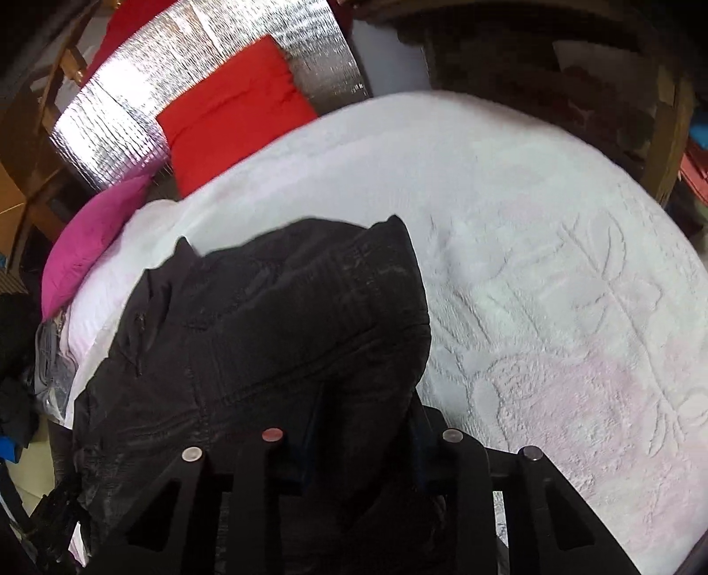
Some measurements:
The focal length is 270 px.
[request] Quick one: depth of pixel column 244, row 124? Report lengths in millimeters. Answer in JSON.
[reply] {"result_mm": 475}
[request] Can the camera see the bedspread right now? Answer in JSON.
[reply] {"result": true}
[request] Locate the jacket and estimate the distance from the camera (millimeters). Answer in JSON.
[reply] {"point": [275, 309], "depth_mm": 158}
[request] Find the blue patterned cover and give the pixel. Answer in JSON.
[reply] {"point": null}
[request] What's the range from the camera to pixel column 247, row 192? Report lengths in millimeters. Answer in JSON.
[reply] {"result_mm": 329}
